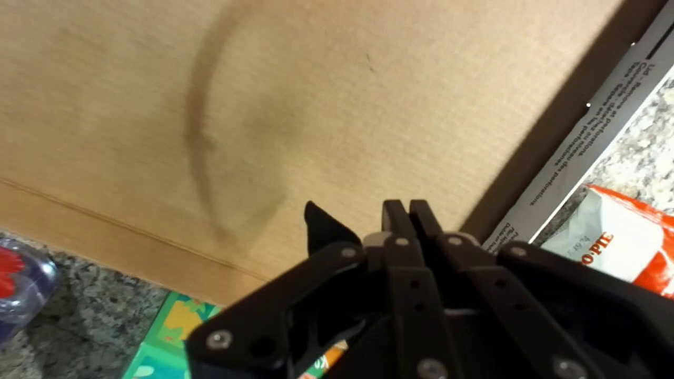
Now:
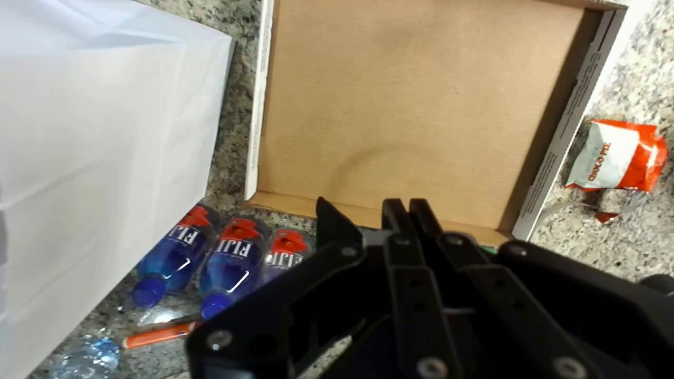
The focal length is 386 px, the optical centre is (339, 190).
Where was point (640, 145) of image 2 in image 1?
[661, 254]
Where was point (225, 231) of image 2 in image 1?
out of view
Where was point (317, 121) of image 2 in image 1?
[78, 44]
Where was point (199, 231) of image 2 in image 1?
out of view
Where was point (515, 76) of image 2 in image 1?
[484, 66]
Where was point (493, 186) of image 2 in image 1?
hidden
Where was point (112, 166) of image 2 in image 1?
out of view
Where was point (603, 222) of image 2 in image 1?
hidden
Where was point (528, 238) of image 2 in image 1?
hidden
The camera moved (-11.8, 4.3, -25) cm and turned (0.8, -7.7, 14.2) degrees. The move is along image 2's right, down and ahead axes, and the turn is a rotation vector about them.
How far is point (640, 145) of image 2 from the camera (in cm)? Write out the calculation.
Same point in image 1: (661, 254)
Lens distortion: small
Corrected for the turn = (661, 254) rotated by (-0.8, 7.7, -14.2) degrees = (769, 169)
Parallax in x = 769 - 640 = 129 px
Pixels from centre = 769 - 339 = 430 px
Depth = (focal length × move right - pixels from centre × move ahead) / parallax = (386 × (-11.8) - 430 × (-25)) / 129 = (-4554.8 - (-10750)) / 129 = 6195.2 / 129 = 48.0 cm
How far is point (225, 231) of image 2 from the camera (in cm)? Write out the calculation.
Same point in image 1: out of view, so can't triangulate
Depth ≈ 52.3 cm
